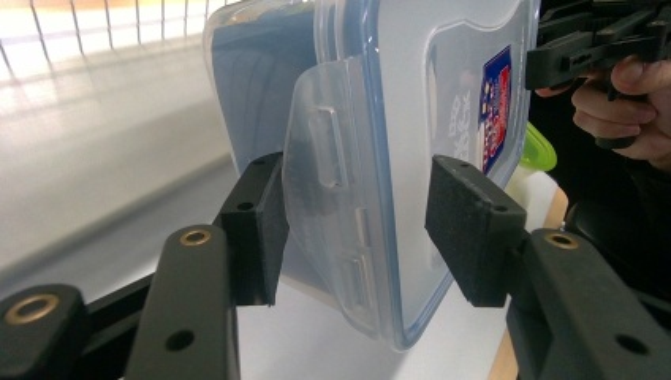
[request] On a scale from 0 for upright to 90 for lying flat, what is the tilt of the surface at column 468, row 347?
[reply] About 90 deg
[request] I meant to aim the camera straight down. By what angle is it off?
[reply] About 46 deg
